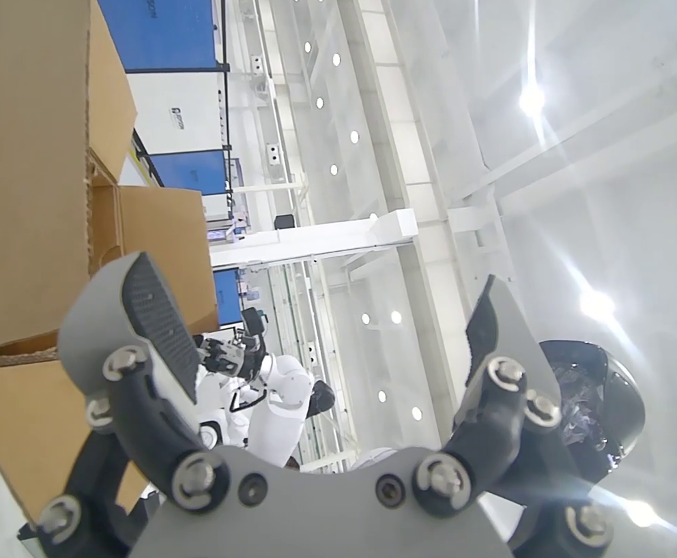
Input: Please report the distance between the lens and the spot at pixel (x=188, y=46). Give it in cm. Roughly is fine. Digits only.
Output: 235
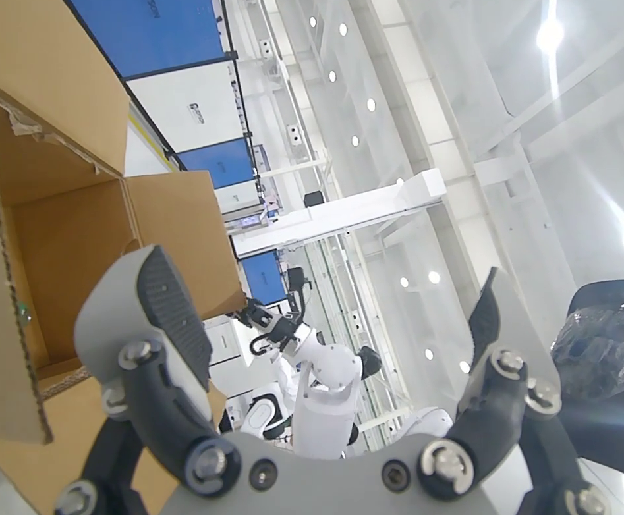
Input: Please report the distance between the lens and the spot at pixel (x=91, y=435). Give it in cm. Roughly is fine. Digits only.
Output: 20
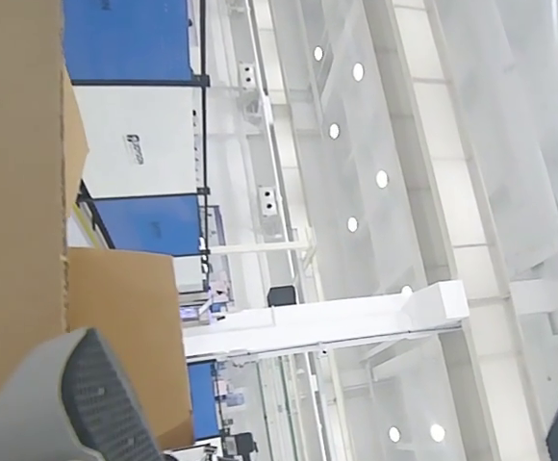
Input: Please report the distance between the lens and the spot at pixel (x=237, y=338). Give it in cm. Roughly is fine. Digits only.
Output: 585
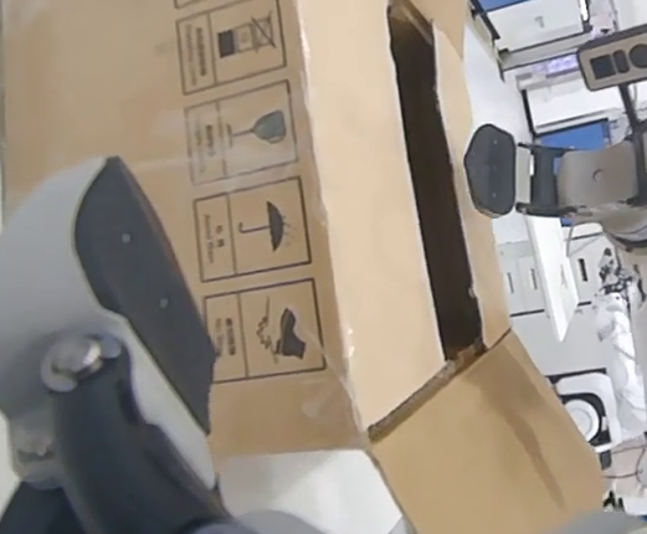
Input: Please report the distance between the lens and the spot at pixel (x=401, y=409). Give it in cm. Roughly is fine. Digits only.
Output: 26
